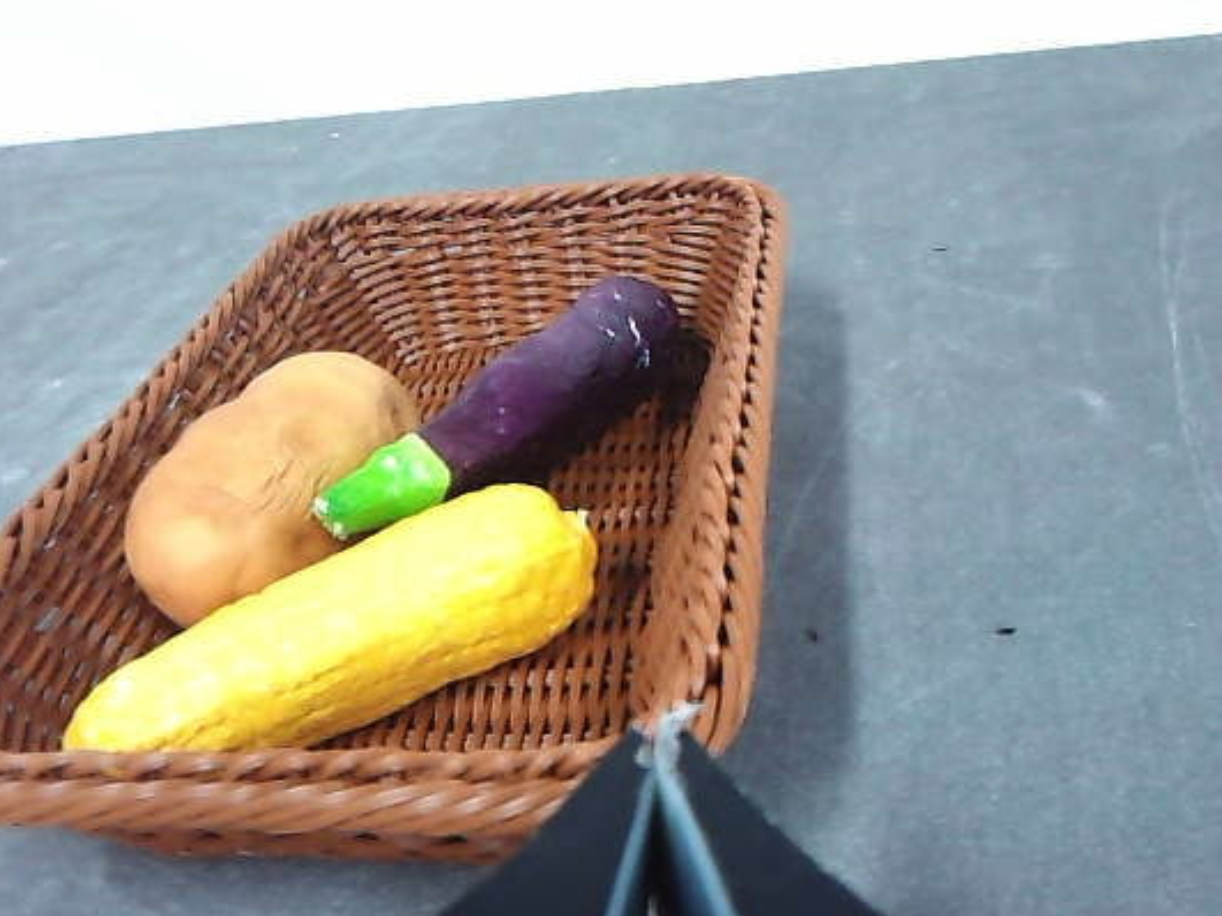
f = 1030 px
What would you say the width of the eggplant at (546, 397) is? 3.3 cm
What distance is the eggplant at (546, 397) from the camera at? 30.2 cm
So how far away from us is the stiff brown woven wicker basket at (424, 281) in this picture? 41.2 cm
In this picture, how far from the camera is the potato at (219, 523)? 25.8 cm
